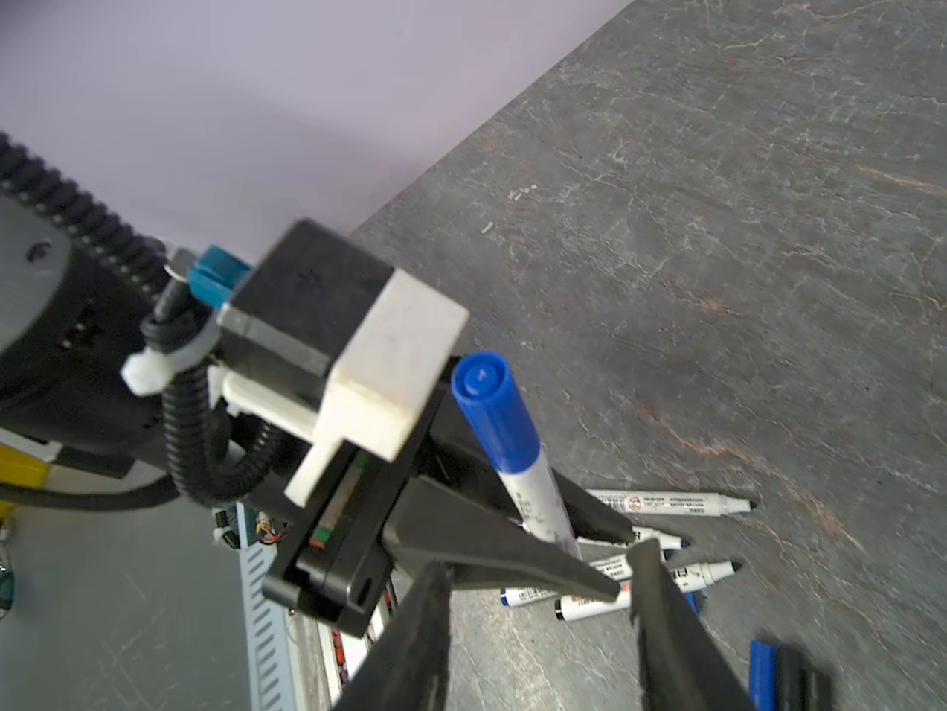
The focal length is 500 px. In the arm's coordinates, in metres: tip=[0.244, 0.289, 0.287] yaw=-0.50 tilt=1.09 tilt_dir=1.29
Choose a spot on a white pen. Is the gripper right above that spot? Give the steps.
White pen: at (694, 577)
Where the gripper would land: (707, 636)
Offset right in the picture ~ -0.002 m
Offset up in the picture ~ 0.030 m
Picture right, in the arm's axes = (cos(yaw), sin(yaw)) = (cos(-0.50), sin(-0.50)) = (0.878, -0.479)
Picture up, in the arm's axes = (-sin(yaw), cos(yaw)) = (0.479, 0.878)
Move = offset right * picture right + offset up * picture up = -0.002 * (0.878, -0.479) + 0.030 * (0.479, 0.878) = (0.013, 0.027) m
Target = tip + move = (0.244, 0.289) + (0.013, 0.027) = (0.257, 0.316) m
Length of the move = sqrt(0.013**2 + 0.027**2) = 0.030 m
Lined up (within 0.02 m)? 0.030 >= 0.02, so no
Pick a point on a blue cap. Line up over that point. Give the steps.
Blue cap: at (486, 391)
Where the gripper would land: (707, 636)
Offset right in the picture ~ -0.006 m
Offset up in the picture ~ 0.033 m
Picture right, in the arm's axes = (cos(yaw), sin(yaw)) = (cos(-0.50), sin(-0.50)) = (0.878, -0.479)
Picture up, in the arm's axes = (-sin(yaw), cos(yaw)) = (0.479, 0.878)
Move = offset right * picture right + offset up * picture up = -0.006 * (0.878, -0.479) + 0.033 * (0.479, 0.878) = (0.011, 0.032) m
Target = tip + move = (0.244, 0.289) + (0.011, 0.032) = (0.255, 0.321) m
Length of the move = sqrt(0.011**2 + 0.032**2) = 0.034 m
Lined up to begin with (within 0.02 m)? 0.034 >= 0.02, so no
